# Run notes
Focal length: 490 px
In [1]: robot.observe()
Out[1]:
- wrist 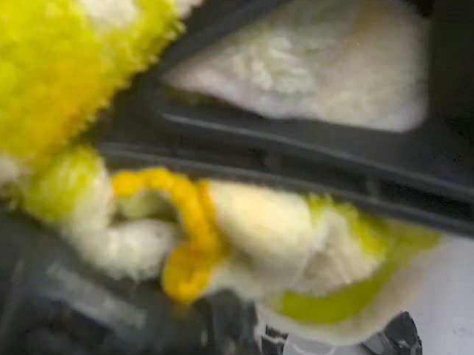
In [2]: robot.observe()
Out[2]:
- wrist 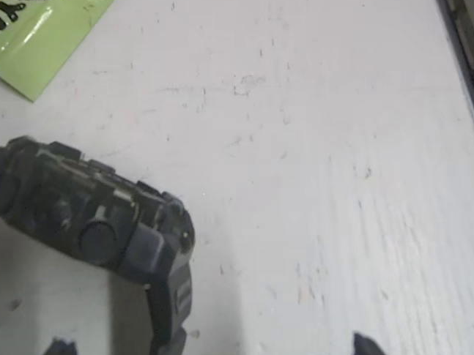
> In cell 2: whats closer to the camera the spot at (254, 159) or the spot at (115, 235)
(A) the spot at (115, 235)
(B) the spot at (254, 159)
A
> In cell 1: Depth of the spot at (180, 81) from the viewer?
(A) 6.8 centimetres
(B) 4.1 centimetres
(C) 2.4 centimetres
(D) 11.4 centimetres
A
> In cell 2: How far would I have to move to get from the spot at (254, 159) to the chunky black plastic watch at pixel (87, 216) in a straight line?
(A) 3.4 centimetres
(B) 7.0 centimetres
B
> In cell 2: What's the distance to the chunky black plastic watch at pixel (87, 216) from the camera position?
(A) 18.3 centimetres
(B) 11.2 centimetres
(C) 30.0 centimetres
B
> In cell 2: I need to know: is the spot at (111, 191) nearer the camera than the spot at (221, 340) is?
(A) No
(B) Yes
B
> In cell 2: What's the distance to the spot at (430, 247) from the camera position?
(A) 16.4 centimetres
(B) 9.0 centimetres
A
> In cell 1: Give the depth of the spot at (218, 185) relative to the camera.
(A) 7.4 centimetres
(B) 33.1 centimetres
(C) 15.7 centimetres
A
